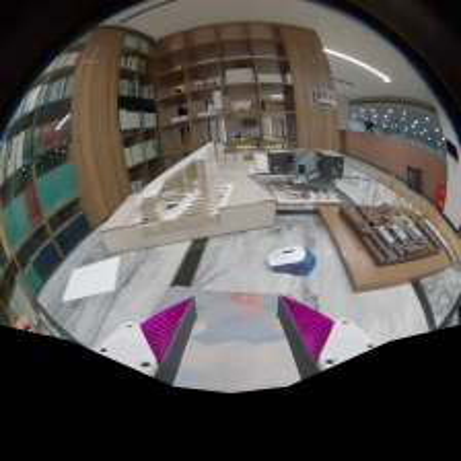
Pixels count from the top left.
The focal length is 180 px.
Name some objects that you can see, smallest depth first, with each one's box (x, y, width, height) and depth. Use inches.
1. colorful mouse pad: [161, 286, 139, 107], 9.4 in
2. blue and white mouse: [268, 247, 49, 29], 14.4 in
3. white paper sheet: [62, 257, 57, 46], 14.7 in
4. white architectural model: [101, 144, 175, 109], 18.2 in
5. wooden bookshelf: [119, 35, 39, 148], 87.3 in

